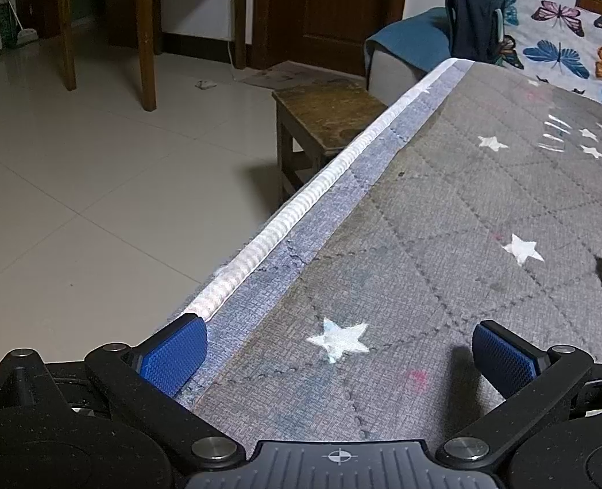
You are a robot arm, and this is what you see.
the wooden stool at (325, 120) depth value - 36.5 in.
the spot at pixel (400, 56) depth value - 43.1 in.
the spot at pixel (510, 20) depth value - 52.2 in.
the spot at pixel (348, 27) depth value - 83.2 in.
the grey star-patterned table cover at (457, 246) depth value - 8.0 in.
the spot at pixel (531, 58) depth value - 50.7 in.
